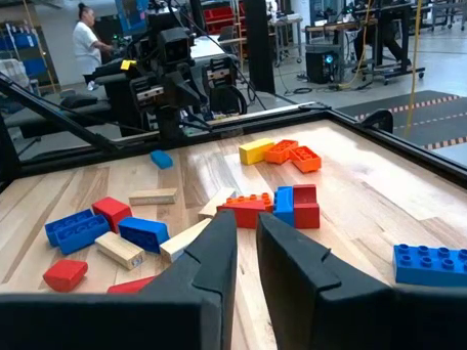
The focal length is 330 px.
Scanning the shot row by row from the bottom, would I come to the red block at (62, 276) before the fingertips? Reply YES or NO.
YES.

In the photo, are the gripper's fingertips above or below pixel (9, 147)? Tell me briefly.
In the photo, the gripper's fingertips are below pixel (9, 147).

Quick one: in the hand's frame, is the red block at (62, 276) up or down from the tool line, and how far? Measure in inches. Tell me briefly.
Shift 7.0 in down.

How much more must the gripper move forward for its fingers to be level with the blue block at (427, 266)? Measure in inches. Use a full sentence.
The axial distance from the jaws to the blue block at (427, 266) is 5.8 in.

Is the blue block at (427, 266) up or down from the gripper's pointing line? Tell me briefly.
It's down.

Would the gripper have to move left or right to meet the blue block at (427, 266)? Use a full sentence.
With respect to the fingers, the blue block at (427, 266) is located on the right.

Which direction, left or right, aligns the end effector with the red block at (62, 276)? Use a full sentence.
From the hand's current position, the red block at (62, 276) is to the left.

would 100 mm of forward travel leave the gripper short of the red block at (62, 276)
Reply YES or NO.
YES

